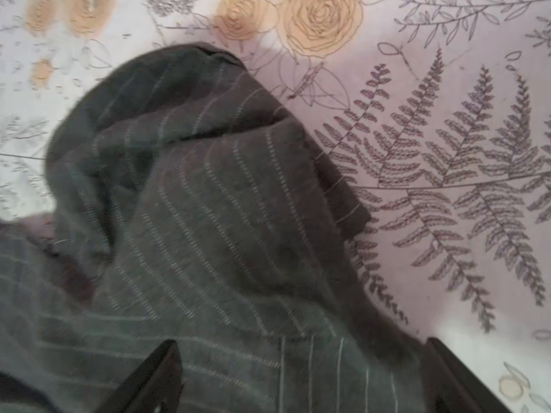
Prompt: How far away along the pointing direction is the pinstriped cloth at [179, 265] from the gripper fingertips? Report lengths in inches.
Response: The pinstriped cloth at [179, 265] is 1.2 in ahead.

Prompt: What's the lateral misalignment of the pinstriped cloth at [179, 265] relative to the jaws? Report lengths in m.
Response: That's 0.045 m to the left.

